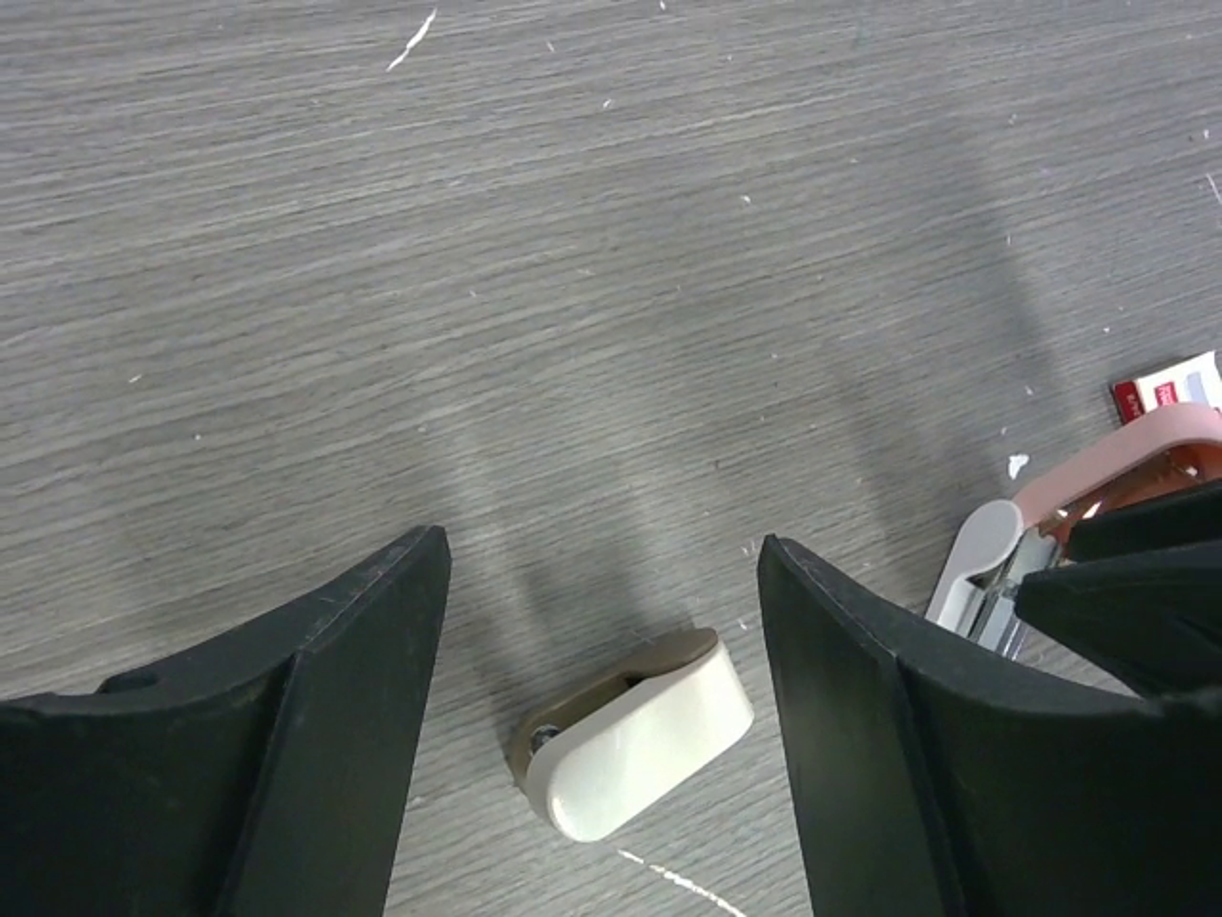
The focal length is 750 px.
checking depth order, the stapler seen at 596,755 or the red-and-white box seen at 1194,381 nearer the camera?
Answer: The stapler
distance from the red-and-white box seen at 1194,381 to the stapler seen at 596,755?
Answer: Approx. 25.4 centimetres
